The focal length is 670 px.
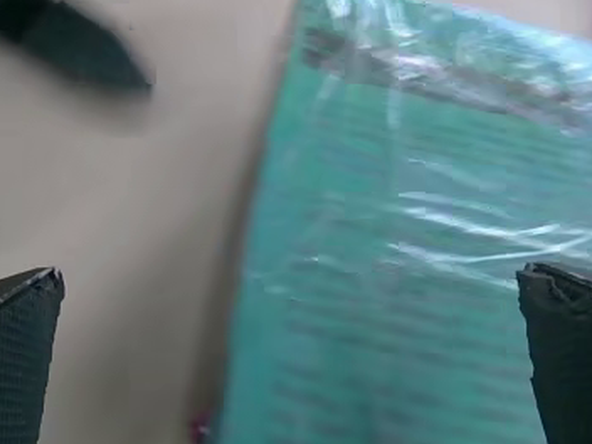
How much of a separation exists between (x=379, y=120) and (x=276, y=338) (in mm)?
82

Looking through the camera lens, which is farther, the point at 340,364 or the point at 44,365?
the point at 340,364

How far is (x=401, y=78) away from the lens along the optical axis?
0.22m

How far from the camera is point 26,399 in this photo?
8.2 cm

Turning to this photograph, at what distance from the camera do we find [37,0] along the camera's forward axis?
235 mm

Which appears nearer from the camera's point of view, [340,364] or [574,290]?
[574,290]

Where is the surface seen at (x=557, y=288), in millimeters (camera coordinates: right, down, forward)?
(36, 9, 95)

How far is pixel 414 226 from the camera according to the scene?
176 mm

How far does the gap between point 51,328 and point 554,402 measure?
0.233ft

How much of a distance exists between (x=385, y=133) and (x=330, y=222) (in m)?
0.04

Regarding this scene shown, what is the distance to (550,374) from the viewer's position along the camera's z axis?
9.4 centimetres

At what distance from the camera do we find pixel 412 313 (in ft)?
0.52

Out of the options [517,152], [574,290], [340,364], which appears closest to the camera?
[574,290]

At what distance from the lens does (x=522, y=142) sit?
8.20 inches

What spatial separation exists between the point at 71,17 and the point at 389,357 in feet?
0.56

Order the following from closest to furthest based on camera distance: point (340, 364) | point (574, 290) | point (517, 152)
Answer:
point (574, 290)
point (340, 364)
point (517, 152)

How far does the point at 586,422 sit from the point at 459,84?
0.15 m

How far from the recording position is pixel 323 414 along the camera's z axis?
140 mm

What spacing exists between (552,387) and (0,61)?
8.09 inches

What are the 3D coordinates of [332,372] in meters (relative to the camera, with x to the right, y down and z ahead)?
(0.008, 0.033, 0.146)

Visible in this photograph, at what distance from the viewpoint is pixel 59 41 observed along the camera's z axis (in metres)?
0.23

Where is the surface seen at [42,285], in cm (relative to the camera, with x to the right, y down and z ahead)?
(-3.6, 0.9, 9.2)
